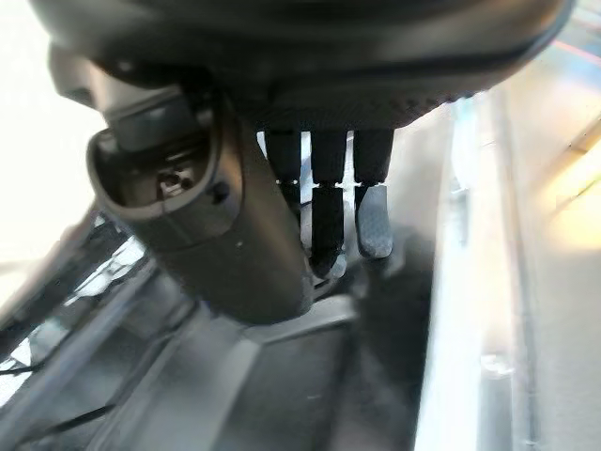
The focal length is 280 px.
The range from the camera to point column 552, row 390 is 13 cm.
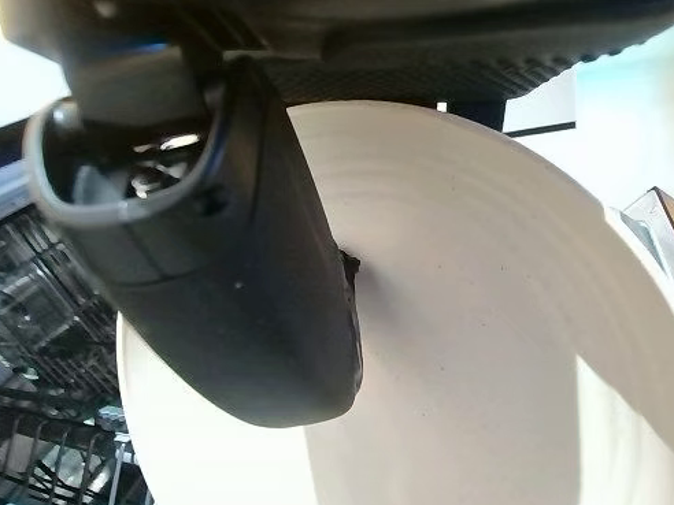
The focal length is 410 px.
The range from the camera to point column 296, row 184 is 6 cm.
